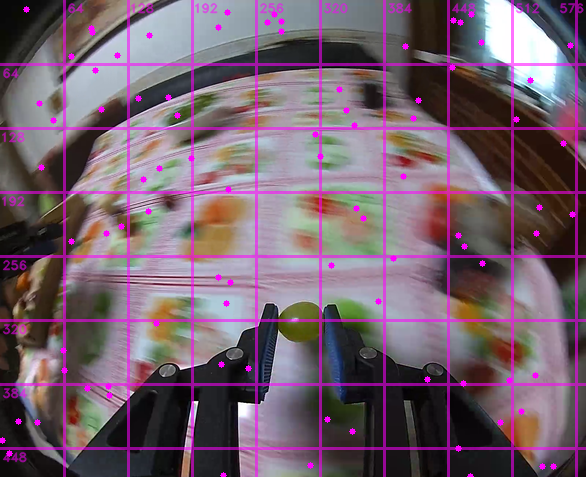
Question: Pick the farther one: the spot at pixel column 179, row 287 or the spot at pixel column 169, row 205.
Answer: The spot at pixel column 169, row 205

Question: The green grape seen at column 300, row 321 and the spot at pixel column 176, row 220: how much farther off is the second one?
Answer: ~112 mm

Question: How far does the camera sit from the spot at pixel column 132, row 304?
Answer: ~170 mm

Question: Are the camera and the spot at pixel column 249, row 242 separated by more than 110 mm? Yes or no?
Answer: Yes

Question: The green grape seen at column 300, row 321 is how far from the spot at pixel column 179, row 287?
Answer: ~123 mm

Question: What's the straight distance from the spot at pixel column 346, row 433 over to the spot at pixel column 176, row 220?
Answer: ~257 mm

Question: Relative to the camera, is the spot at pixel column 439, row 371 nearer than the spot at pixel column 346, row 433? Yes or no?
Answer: Yes

